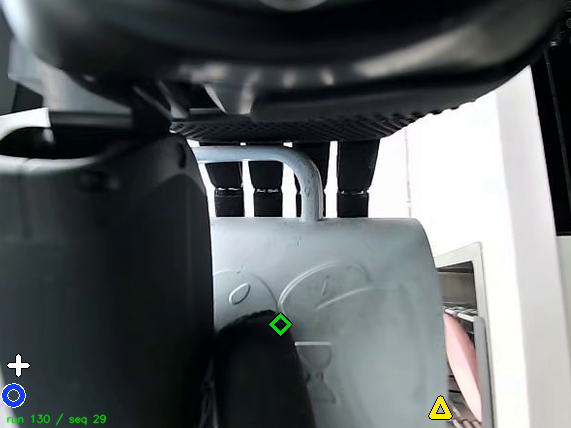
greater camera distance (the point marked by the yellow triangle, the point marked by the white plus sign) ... The point marked by the yellow triangle.
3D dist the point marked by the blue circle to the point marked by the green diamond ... 49 millimetres.
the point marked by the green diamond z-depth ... 70 millimetres.
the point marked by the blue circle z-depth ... 43 millimetres.
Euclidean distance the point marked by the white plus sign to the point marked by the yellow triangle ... 92 millimetres.
